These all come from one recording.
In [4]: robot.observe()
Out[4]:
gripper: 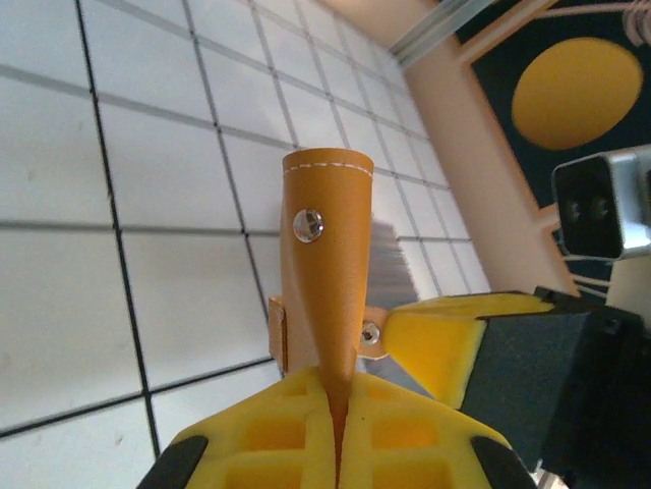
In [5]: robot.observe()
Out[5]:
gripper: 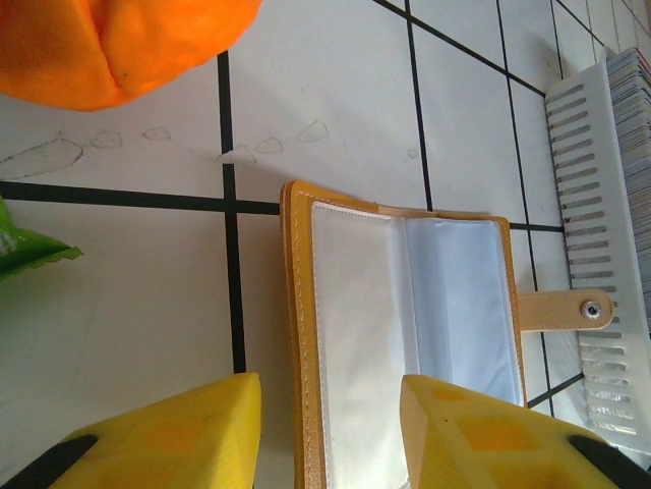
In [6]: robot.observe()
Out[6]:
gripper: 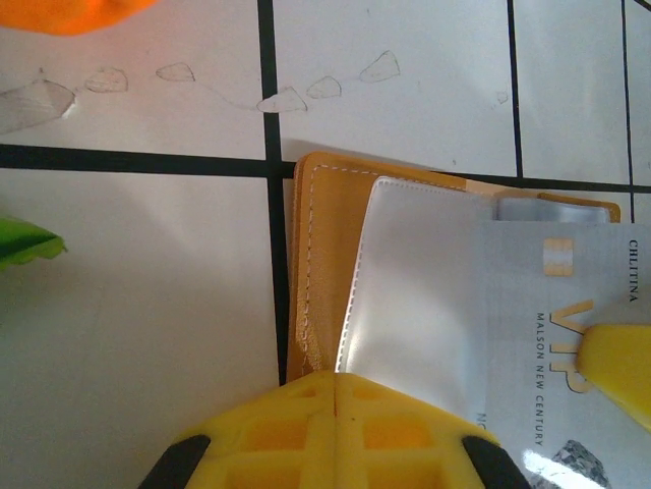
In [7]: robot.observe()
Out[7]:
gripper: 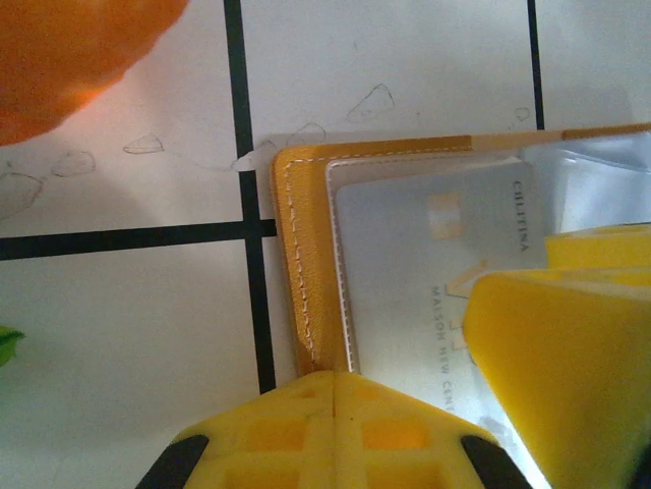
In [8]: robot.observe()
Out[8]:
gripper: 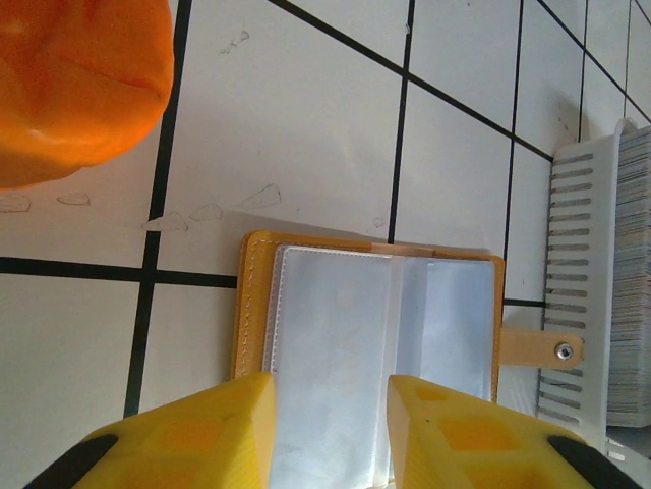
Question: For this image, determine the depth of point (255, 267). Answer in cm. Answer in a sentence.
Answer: Its depth is about 13.0cm.

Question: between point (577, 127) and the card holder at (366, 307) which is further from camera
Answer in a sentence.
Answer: It's point (577, 127).

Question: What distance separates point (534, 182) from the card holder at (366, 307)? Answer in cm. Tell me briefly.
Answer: ~17.0cm

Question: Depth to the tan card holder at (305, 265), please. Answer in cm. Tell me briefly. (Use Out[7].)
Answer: Looks like 8.8cm.

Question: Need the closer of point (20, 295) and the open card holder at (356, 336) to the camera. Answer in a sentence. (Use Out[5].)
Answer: It's point (20, 295).

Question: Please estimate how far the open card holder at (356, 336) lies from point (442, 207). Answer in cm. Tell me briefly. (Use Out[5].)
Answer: approx 8.9cm

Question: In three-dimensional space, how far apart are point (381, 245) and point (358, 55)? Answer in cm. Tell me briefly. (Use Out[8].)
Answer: About 7.9cm apart.

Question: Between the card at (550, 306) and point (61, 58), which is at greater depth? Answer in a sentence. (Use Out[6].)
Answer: The card at (550, 306) lies farther out.

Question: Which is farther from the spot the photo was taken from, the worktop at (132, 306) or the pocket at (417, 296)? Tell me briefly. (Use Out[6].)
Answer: The pocket, I'd say.

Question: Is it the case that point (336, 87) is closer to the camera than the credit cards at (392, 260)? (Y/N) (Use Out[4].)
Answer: N.

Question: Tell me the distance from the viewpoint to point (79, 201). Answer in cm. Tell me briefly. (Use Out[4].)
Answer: Estimated at 23.5cm.

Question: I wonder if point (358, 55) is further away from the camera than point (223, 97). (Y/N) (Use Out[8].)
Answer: Y.

